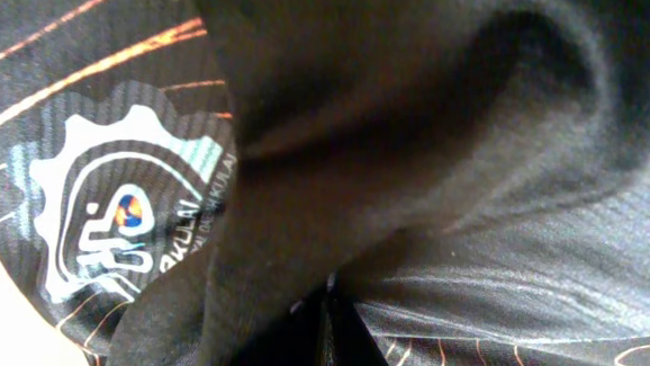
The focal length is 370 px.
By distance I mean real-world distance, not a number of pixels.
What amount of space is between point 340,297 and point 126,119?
64 mm

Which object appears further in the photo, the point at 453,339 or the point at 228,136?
the point at 453,339

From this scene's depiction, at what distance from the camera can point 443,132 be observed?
0.086 metres

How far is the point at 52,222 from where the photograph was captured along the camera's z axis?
0.092 meters

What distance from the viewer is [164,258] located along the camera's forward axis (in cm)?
9.6

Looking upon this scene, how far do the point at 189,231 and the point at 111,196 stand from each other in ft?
0.067

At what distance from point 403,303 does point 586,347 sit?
57mm

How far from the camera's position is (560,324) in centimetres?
10.3

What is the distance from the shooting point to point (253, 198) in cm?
9.0

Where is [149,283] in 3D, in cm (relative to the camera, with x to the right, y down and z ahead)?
(-4.7, 2.7, 9.9)

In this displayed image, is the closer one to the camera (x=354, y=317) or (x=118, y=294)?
(x=354, y=317)

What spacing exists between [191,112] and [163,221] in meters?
0.030

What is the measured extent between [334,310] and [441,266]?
3.6 cm

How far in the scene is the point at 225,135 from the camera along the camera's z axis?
85 millimetres

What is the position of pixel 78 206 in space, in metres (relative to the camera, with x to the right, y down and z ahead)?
(-0.061, 0.006, 0.091)

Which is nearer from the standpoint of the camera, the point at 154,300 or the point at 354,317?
the point at 354,317

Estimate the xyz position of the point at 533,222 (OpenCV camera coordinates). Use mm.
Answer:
(54, 10, 93)

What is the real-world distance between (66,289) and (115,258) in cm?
1.8

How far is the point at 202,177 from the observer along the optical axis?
0.291ft

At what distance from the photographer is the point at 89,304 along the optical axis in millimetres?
103

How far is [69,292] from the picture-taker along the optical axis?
100 mm
